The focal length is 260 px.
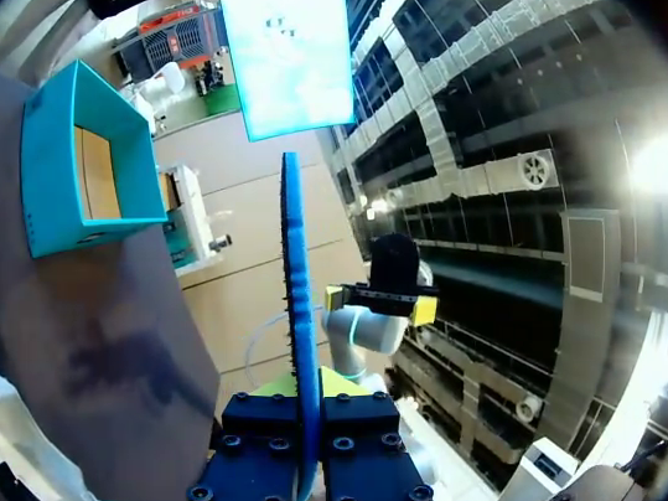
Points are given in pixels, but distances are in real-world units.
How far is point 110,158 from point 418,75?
5211 millimetres

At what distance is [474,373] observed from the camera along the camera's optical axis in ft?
15.29

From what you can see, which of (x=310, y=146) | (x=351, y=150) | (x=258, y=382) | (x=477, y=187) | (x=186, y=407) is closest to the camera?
(x=186, y=407)

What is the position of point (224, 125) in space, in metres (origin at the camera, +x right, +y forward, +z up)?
(-1.047, 2.229, 1.256)

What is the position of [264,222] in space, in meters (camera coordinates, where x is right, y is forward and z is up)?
(-0.607, 2.247, 0.250)

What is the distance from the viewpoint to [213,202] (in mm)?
2166

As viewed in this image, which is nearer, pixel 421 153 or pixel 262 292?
pixel 262 292

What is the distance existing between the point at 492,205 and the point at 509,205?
386 mm

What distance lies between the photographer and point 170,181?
62.51 inches

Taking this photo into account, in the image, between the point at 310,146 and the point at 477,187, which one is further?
the point at 477,187

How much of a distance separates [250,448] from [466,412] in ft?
22.50

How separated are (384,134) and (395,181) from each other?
122.0cm

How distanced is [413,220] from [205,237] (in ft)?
17.93

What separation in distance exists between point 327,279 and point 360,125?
568.4 centimetres

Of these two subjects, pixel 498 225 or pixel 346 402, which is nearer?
pixel 346 402

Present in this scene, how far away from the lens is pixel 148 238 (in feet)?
2.23

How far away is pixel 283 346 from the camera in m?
2.14

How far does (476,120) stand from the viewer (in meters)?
3.67

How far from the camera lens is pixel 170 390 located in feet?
1.69

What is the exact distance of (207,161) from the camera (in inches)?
85.53

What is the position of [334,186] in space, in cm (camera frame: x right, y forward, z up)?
(0.5, 244.4, 60.7)

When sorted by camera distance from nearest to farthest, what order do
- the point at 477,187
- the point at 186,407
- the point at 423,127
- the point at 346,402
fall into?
the point at 346,402 < the point at 186,407 < the point at 477,187 < the point at 423,127

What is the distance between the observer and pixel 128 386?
35.2 cm
